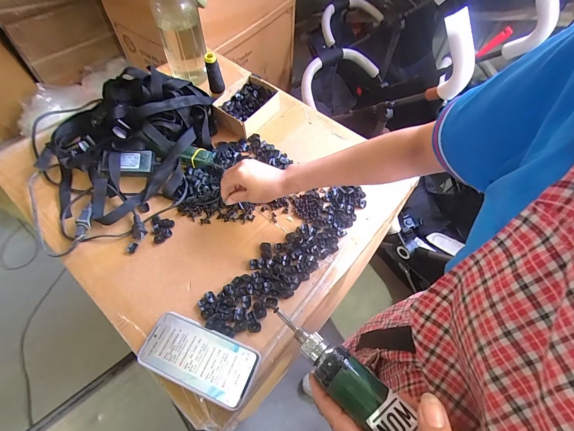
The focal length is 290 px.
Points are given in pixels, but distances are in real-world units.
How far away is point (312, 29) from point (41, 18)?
71.61 inches

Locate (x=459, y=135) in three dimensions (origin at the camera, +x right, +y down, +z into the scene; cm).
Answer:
(17.6, -8.1, 29.8)

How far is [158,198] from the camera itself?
57.1 centimetres

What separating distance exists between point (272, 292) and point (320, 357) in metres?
0.21

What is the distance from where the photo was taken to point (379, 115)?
95.7cm

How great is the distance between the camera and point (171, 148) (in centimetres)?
57.8

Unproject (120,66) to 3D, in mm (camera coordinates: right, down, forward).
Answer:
(-862, -771, 1519)

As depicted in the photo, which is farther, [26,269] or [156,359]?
[26,269]

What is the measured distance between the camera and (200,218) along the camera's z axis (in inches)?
21.78

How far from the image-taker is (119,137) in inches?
22.31

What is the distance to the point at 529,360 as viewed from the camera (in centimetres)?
17.2

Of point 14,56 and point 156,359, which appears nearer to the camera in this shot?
point 156,359

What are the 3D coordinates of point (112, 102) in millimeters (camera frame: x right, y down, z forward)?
(-332, -216, 558)

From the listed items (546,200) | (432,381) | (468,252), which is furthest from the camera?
(432,381)

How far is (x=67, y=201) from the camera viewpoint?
54.9cm

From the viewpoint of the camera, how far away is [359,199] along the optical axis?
57.4 centimetres

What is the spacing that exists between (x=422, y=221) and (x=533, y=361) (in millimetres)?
1067

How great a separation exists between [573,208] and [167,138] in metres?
0.61

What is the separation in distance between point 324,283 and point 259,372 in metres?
0.17

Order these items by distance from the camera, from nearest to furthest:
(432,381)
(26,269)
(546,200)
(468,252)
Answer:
(546,200)
(468,252)
(432,381)
(26,269)

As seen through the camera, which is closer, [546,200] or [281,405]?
[546,200]

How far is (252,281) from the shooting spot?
19.11 inches

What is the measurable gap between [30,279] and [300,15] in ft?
7.64
